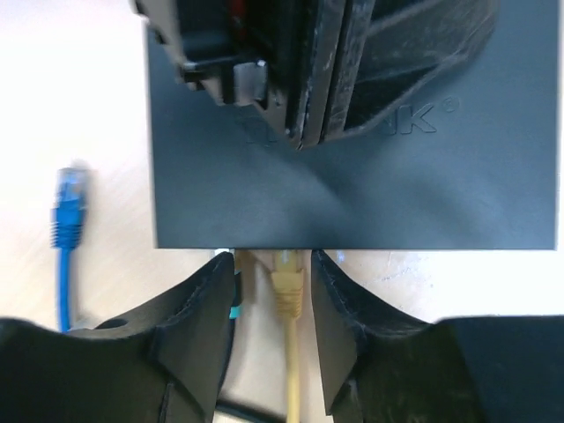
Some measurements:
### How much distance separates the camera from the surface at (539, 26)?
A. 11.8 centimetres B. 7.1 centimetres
A

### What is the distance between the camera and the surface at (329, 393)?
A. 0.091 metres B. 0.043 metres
A

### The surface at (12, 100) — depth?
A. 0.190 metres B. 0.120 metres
A

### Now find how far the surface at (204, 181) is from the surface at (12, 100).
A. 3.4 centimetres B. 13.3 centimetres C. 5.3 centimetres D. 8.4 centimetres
B

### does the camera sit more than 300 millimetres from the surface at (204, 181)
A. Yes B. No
B

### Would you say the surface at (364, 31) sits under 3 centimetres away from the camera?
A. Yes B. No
B

